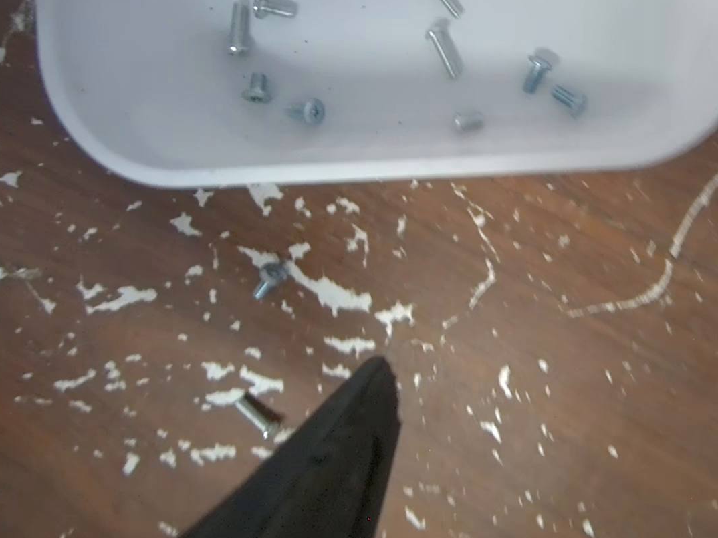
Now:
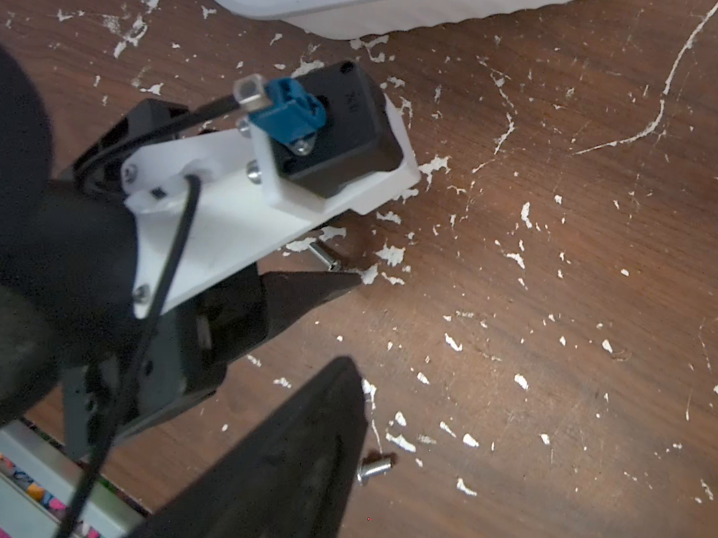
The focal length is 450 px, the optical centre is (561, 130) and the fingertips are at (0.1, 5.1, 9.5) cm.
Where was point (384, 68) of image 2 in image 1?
[332, 186]
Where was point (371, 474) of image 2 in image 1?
out of view
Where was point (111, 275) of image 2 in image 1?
out of view
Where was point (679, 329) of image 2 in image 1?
[666, 513]
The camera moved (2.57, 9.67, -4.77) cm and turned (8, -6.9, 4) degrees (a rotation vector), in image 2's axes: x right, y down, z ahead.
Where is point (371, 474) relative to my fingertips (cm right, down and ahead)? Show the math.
Match in image 1: out of view, so can't triangulate
Estimated depth ≈ 23.1 cm
Right of the camera ≈ -9.8 cm
Down from the camera ≈ 16.5 cm
From the fingertips = (right, down, depth) - fingertips = (-9.8, 16.5, 23.1) - (0.1, 5.1, 9.5) = (-9.9, 11.4, 13.6) cm
Between the fingers? no
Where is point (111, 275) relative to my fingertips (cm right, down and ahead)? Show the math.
Match in image 1: out of view, so can't triangulate
Estimated depth ≈ 13.6 cm
Right of the camera ≈ -13.7 cm
Down from the camera ≈ 4.1 cm
From the fingertips = (right, down, depth) - fingertips = (-13.7, 4.1, 13.6) - (0.1, 5.1, 9.5) = (-13.8, -1.0, 4.1) cm
Between the fingers? no
